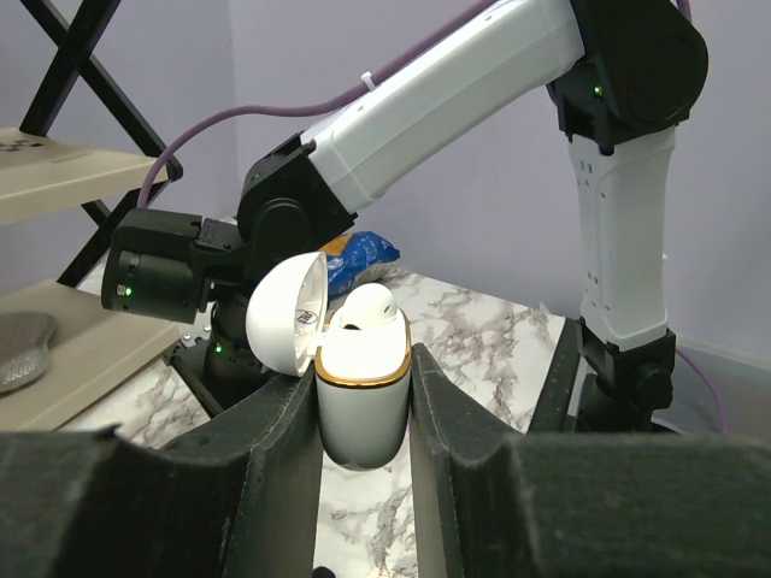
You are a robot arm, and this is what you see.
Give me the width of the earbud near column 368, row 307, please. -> I'd say 1.6 centimeters.
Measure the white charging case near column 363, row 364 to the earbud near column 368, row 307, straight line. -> It's about 2.5 centimeters.
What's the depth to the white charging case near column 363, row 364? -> 11.1 centimeters or so.
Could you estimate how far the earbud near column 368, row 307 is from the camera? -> About 13.2 centimeters from the camera.
